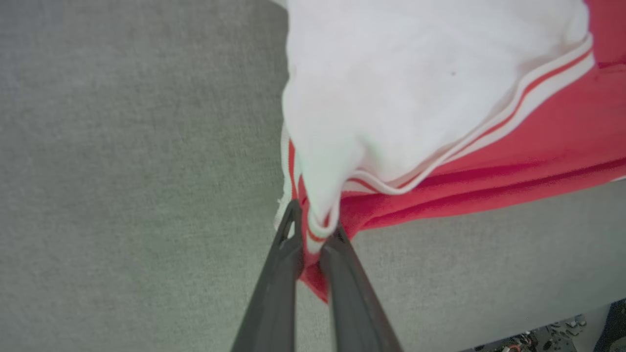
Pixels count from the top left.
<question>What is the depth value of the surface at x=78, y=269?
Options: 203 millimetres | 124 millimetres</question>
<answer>124 millimetres</answer>
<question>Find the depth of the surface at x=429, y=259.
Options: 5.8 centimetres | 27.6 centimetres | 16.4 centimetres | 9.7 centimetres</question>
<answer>16.4 centimetres</answer>
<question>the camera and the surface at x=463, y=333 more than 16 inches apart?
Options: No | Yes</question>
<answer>No</answer>
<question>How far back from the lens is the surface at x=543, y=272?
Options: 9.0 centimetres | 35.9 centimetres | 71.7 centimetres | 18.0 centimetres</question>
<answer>18.0 centimetres</answer>
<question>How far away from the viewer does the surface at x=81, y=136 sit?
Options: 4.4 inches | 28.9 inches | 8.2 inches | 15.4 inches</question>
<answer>4.4 inches</answer>
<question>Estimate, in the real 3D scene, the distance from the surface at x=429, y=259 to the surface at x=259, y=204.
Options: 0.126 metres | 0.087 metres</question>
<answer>0.126 metres</answer>
